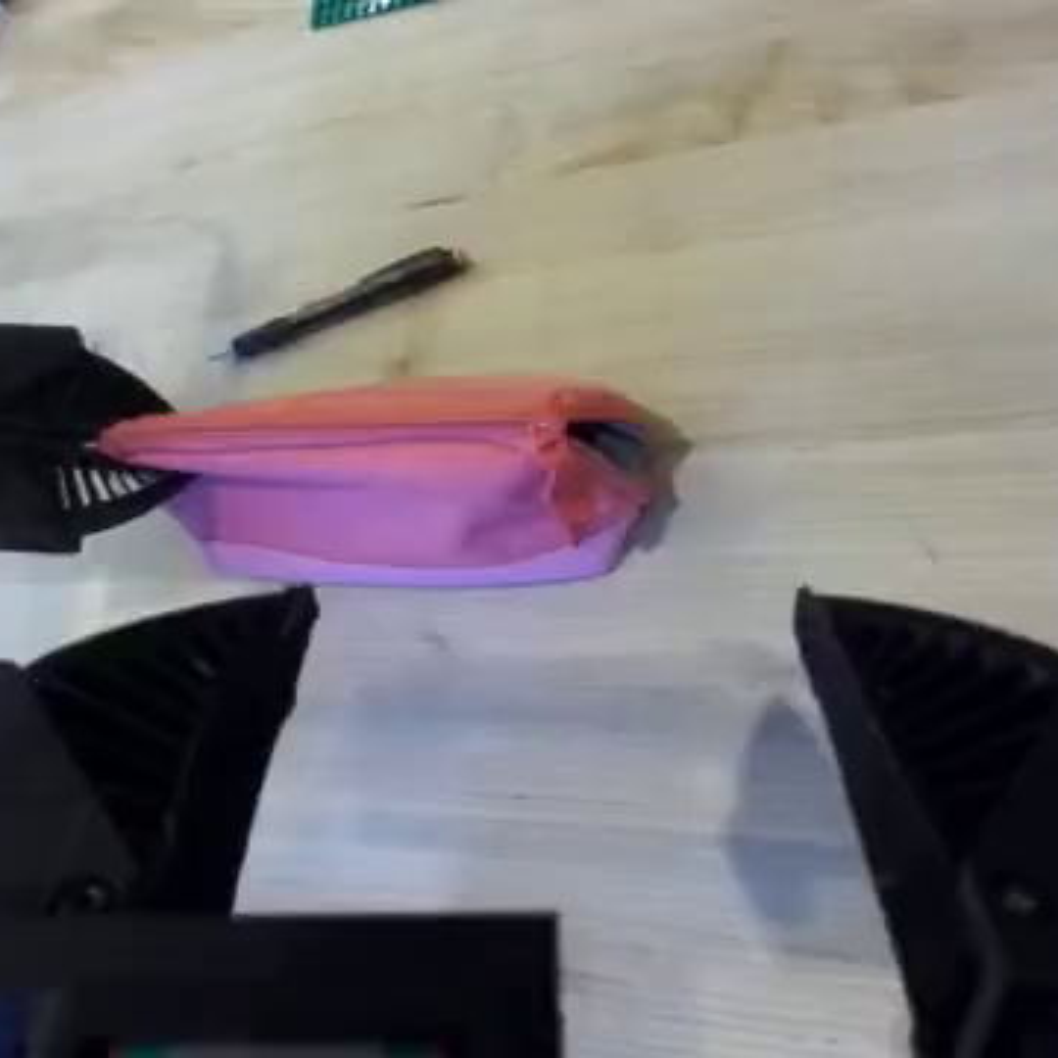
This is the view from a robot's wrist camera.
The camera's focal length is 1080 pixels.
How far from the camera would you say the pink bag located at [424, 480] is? 39.0 centimeters.
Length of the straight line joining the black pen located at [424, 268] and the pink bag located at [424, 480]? 15.0 centimeters.
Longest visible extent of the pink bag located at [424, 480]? 19.1 centimeters.
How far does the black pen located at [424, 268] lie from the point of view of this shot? 49.9 centimeters.
